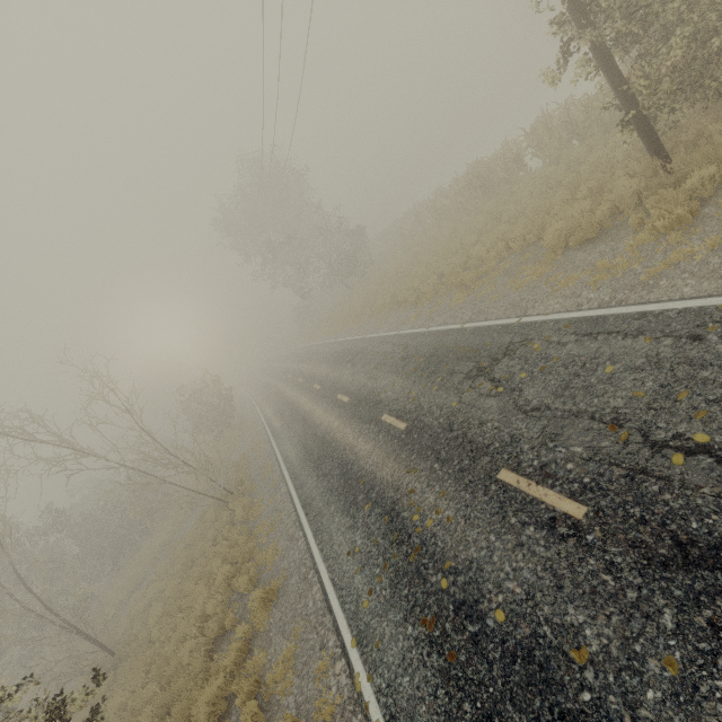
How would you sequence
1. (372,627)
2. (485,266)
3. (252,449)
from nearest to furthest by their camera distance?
(372,627) < (485,266) < (252,449)

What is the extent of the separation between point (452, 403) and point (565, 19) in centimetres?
909

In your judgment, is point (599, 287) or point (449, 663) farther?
point (599, 287)

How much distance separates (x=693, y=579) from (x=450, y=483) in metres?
3.51

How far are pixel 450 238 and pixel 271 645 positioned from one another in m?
17.9

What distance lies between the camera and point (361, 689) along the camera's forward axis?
17.0 feet

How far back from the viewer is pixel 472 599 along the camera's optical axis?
4719 mm

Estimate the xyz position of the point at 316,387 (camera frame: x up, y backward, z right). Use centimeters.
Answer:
(-140, -1909, -236)

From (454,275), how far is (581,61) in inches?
306

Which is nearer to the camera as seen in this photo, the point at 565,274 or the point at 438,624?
the point at 438,624

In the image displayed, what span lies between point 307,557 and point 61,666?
22296 mm

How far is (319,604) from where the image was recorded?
735 cm

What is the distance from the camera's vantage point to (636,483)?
4.15 metres

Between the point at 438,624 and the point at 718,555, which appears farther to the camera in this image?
the point at 438,624

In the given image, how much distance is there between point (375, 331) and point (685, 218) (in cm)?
1333

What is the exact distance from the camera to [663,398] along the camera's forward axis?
4.61 meters

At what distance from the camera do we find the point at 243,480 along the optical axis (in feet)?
59.3

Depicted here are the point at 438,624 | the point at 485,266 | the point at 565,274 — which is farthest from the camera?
the point at 485,266

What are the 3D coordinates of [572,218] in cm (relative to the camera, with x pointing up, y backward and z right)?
(372, -941, 552)

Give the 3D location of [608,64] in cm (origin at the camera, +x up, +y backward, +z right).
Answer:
(639, -779, 534)

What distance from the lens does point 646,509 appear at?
3895 millimetres

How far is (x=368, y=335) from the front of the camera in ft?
61.8

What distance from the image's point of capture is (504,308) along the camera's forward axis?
995 cm
